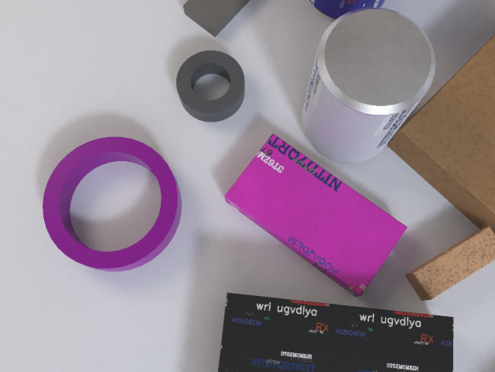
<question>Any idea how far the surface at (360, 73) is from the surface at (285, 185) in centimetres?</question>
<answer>10.9</answer>
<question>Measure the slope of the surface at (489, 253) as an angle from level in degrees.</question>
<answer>0</answer>
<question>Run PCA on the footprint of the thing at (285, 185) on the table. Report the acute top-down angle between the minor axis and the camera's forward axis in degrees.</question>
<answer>37</answer>
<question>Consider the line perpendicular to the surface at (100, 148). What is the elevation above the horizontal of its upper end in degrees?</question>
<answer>90</answer>
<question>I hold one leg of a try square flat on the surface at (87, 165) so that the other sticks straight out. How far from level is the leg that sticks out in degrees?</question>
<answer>0</answer>
